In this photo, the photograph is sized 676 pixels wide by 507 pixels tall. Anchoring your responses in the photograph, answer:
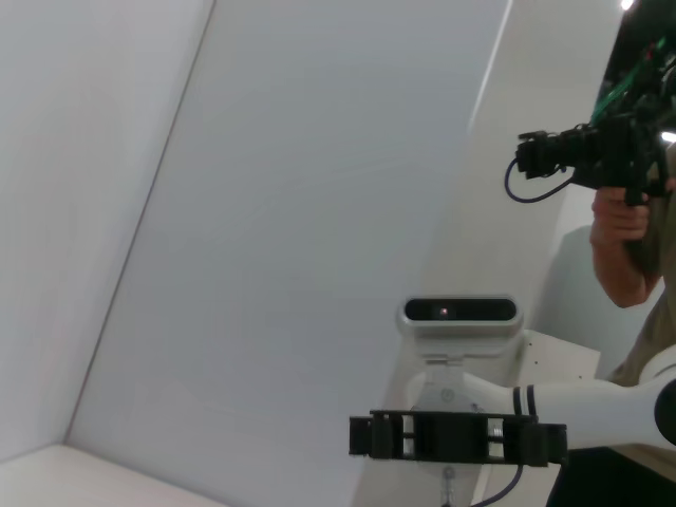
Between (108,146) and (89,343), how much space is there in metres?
0.263

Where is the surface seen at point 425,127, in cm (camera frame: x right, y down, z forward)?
(11.6, -16.0, 79.8)

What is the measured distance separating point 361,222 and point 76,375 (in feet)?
1.353

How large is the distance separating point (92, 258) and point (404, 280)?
0.376 m

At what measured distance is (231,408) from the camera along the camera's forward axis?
2.690 ft

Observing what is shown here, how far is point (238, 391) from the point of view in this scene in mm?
819

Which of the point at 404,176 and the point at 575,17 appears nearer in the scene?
the point at 404,176

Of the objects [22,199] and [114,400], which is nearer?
[22,199]

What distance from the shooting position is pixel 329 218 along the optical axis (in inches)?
31.76

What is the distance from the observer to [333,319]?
2.635 ft

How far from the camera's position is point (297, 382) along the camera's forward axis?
2.647ft

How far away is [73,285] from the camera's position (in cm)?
75.7

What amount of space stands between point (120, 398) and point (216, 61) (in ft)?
1.487

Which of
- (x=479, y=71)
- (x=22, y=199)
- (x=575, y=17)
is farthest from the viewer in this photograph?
(x=575, y=17)

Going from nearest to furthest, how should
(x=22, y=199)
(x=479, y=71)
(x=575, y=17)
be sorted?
(x=22, y=199)
(x=479, y=71)
(x=575, y=17)

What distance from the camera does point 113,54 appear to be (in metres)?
0.691

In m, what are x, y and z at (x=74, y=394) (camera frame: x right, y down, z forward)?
(-0.331, 0.179, 0.838)

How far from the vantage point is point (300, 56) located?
2.695 feet

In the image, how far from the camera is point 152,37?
2.454 ft

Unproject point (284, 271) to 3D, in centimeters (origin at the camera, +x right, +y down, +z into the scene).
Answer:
(-5.9, 2.0, 81.3)

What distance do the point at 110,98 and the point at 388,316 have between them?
1.336 feet

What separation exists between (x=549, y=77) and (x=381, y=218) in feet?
3.131
